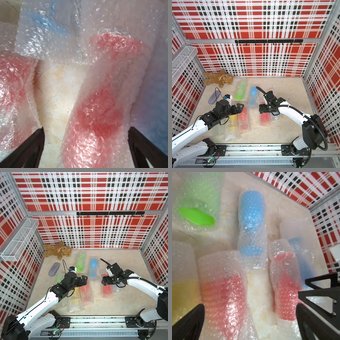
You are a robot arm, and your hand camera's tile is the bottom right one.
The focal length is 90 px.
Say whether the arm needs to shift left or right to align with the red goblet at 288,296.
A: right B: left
A
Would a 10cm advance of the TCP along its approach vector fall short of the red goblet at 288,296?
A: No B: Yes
B
